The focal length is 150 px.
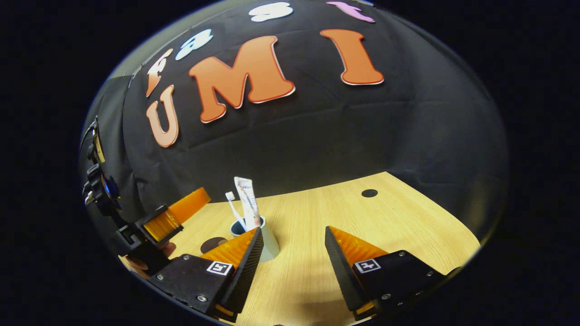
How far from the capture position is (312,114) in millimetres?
422

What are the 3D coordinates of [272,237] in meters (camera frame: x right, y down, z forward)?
(-0.038, 0.166, 0.264)

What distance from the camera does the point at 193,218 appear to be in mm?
502

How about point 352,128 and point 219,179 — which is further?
point 219,179

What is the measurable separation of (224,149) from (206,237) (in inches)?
14.43

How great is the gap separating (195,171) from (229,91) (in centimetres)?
42.8

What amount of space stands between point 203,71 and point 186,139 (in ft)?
1.09

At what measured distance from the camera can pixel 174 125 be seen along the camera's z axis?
1.509ft

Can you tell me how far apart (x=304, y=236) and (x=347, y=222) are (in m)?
0.11

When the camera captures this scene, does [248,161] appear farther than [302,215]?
Yes

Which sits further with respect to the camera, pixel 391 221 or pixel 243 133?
pixel 243 133

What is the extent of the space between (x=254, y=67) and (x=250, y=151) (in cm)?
33.6

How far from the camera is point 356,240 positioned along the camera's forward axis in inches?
4.00

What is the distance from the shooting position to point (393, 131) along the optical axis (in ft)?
1.33

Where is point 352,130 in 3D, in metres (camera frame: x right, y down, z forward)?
(0.203, -0.135, 0.432)

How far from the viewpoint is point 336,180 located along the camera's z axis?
1.739 feet

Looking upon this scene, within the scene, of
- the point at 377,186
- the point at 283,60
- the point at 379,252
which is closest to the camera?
the point at 379,252

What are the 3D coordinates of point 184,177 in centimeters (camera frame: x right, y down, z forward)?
(-51.5, 6.0, 56.5)

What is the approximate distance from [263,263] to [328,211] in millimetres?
235

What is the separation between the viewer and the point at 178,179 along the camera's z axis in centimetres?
55.4

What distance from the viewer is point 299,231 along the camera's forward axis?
1.054 ft

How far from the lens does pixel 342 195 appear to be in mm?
443

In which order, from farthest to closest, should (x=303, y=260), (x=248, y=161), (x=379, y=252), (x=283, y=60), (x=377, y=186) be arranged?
1. (x=248, y=161)
2. (x=377, y=186)
3. (x=283, y=60)
4. (x=303, y=260)
5. (x=379, y=252)
